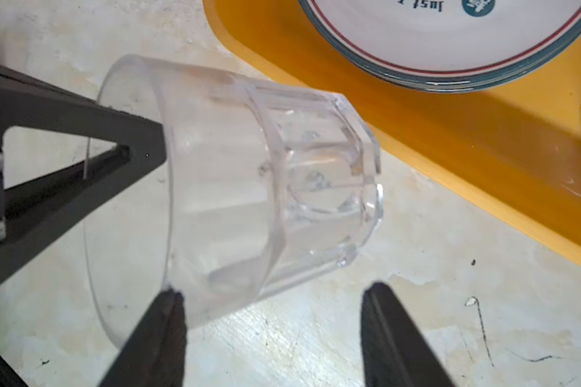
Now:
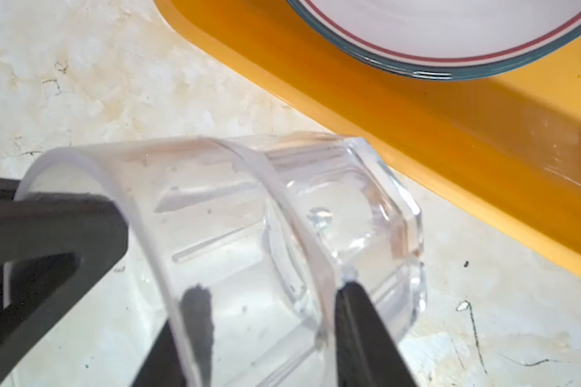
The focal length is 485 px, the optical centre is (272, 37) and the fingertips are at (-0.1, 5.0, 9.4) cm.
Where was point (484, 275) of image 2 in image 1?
[490, 273]
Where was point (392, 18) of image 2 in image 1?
[402, 40]
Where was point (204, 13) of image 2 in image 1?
[248, 34]
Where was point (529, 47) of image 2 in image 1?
[516, 59]
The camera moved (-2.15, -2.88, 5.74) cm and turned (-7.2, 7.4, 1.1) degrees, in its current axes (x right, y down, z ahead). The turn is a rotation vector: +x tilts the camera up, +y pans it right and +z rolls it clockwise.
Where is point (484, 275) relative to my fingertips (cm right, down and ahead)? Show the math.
Same point in image 1: (490, 273)
Lens distortion: small
With the camera's turn undone = (490, 273) rotated by (7.2, -7.4, -1.1) degrees = (413, 190)
Parallax in y = 190 - 275 = -85 px
Pixels from centre = 190 - 37 = 153 px
Depth = (focal length · move down - pixels from centre · move ahead) / parallax = (485 · (-2.88) - 153 · 5.74) / (-85) = (-1396.8 - 878.22) / (-85) = -2275.02 / (-85) = 26.8 cm
Right of the camera ≈ 11.8 cm
Down from the camera ≈ 12.4 cm
Offset = (right, down, depth) - fingertips = (11.8, 12.4, 26.8) - (-0.1, 5.0, 9.4) = (11.9, 7.4, 17.4) cm
Between the fingers? no
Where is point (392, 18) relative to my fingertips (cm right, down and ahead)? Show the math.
Same point in image 1: (402, 40)
Lens distortion: small
With the camera's turn undone = (402, 40) rotated by (7.2, -7.4, -1.1) degrees = (337, -22)
Parallax in x = 337 - 392 = -55 px
Pixels from centre = 337 - 272 = 65 px
Depth = (focal length · move right - pixels from centre · move ahead) / parallax = (485 · (-2.15) - 65 · 5.74) / (-55) = (-1042.75 - 373.1) / (-55) = -1415.85 / (-55) = 25.7 cm
Right of the camera = (x - centre x) · depth / focal length = (392 - 272) · 25.7 / 485 = 6.4 cm
Down from the camera = (y - centre y) · depth / focal length = (18 - 37) · 25.7 / 485 = -1.0 cm
Offset = (right, down, depth) - fingertips = (6.4, -1.0, 25.7) - (-0.1, 5.0, 9.4) = (6.5, -6.0, 16.3) cm
Between the fingers? no
